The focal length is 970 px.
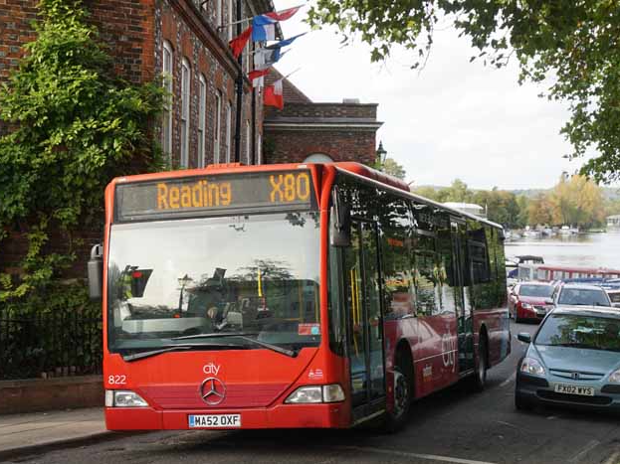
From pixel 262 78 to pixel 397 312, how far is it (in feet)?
57.8

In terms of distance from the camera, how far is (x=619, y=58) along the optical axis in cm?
2128

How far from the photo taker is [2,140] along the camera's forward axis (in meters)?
15.2

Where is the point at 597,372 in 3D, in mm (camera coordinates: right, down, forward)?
(4023, 1963, 13639)

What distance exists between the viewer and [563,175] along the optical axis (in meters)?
29.0

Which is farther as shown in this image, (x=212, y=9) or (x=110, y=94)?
(x=212, y=9)

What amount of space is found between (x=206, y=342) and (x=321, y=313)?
116 centimetres

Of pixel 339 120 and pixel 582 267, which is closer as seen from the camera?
pixel 339 120

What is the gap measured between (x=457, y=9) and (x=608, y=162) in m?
14.2

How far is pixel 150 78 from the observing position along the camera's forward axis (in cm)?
1663

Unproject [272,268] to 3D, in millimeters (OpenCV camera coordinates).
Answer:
(-364, 354, 9299)

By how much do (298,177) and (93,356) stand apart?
6.14m

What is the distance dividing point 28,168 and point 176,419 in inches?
287

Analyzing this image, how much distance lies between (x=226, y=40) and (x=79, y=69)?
1229 centimetres

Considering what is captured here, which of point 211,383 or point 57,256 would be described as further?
point 57,256

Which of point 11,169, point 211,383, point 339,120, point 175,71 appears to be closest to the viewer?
point 211,383

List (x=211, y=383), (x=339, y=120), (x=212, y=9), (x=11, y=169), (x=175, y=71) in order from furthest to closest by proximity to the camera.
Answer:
(x=339, y=120) > (x=212, y=9) > (x=175, y=71) > (x=11, y=169) > (x=211, y=383)

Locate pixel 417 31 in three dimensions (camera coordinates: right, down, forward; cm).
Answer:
(163, -305, 1473)

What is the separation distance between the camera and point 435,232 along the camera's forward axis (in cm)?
1422

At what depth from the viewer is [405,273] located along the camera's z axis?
12.3 meters

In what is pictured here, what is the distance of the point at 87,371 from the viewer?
1427cm

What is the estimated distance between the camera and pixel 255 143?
3478 cm

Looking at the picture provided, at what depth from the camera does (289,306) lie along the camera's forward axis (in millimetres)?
9193
